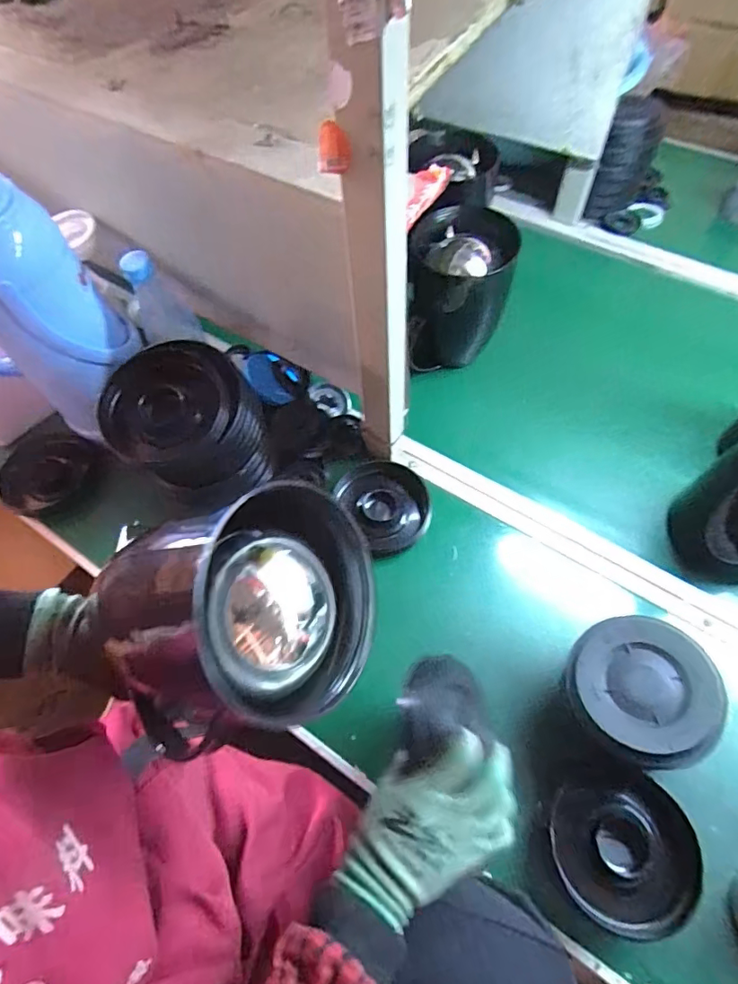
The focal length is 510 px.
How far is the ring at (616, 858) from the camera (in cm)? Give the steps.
Edges: (642, 776), (642, 942)
Physical span ≈ 14.8 cm
Span in pixels = 942 − 776 = 166 px
Depth = focal length × physical span / span in pixels = 510 × 14.8 / 166 = 45.5 cm
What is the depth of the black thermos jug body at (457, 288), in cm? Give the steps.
Edges: (459, 205), (459, 369)
Physical span ≈ 22.0 cm
Span in pixels = 369 − 205 = 164 px
Depth = focal length × physical span / span in pixels = 510 × 22.0 / 164 = 68.4 cm
